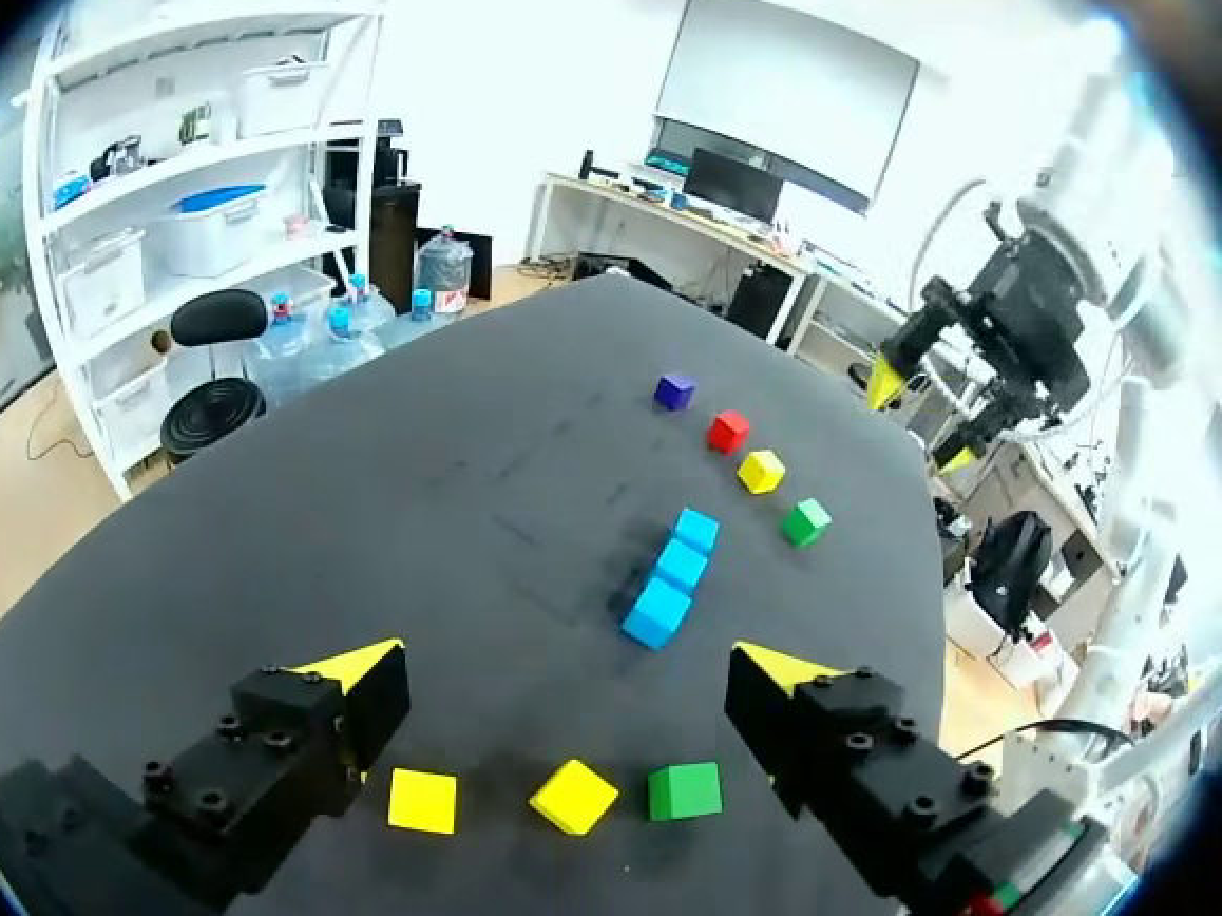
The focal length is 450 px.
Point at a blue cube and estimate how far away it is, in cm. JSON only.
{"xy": [657, 615], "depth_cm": 26.1}
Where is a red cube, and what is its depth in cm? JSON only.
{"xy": [727, 433], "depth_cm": 43.4}
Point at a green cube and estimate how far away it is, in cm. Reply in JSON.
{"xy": [684, 792], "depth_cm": 18.5}
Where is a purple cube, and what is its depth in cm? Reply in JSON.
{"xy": [676, 391], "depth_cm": 46.5}
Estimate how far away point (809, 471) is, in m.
0.465
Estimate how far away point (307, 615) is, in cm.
23.7
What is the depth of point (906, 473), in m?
0.541
